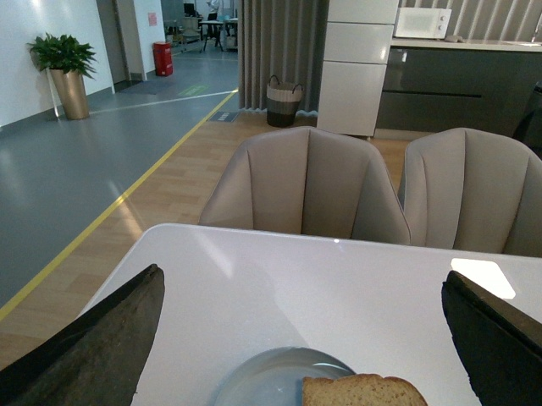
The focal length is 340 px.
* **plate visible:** Yep
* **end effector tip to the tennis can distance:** Not found
